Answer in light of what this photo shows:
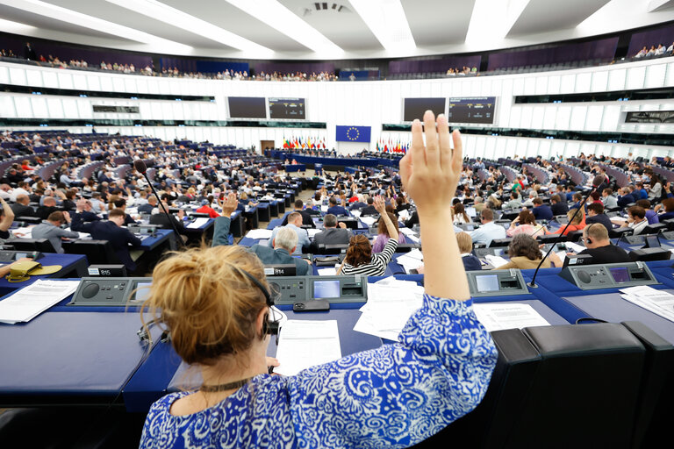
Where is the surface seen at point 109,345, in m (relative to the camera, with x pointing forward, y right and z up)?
(1.42, -1.07, -0.57)

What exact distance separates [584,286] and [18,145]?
1974 centimetres

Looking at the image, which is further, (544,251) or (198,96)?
(198,96)

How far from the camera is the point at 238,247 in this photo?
809 mm

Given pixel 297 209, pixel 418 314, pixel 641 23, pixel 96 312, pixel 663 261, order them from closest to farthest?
1. pixel 418 314
2. pixel 96 312
3. pixel 663 261
4. pixel 297 209
5. pixel 641 23

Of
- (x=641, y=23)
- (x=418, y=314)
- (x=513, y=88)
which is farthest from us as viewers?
(x=513, y=88)

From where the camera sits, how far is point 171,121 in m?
24.6

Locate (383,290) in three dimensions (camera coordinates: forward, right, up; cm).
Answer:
(184, 28, -40)

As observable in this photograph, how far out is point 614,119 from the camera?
14.5 m

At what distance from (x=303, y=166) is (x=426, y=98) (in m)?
9.92

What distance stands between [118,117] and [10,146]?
1024cm

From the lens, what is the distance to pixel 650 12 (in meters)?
13.0

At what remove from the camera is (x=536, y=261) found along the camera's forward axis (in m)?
2.75

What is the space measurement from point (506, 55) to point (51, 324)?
984 inches

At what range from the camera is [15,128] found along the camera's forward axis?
1775cm

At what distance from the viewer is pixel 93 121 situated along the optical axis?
21.3 m

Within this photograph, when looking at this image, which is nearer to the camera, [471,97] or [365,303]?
[365,303]

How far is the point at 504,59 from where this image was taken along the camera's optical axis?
65.6 feet

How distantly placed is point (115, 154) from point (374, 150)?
1702cm

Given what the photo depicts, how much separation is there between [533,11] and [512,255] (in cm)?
1655

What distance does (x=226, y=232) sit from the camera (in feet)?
6.07

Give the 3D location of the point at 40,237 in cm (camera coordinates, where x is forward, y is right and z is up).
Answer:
(400, -390, -17)
